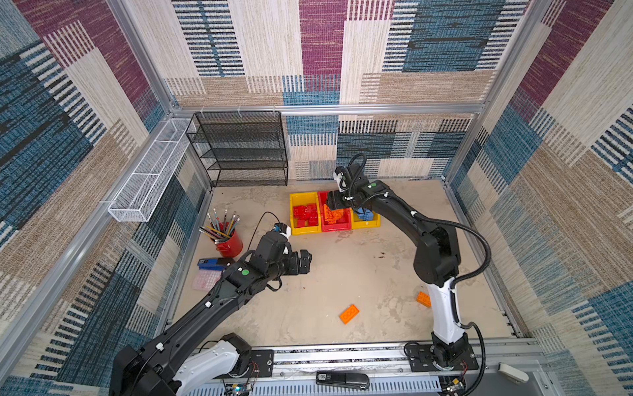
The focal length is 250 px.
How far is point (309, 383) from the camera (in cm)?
71.9
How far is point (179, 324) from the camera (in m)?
0.452
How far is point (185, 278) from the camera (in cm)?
94.0
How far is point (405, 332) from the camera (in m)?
0.806
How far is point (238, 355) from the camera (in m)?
0.632
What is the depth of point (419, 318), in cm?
83.7
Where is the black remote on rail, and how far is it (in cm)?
(331, 379), 68.8 cm
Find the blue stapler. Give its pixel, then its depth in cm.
(208, 264), 92.4 cm
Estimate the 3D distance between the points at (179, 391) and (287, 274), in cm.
33.1
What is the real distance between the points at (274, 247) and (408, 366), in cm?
54.9
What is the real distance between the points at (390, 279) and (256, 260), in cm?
53.8
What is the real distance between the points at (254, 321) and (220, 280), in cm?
38.6
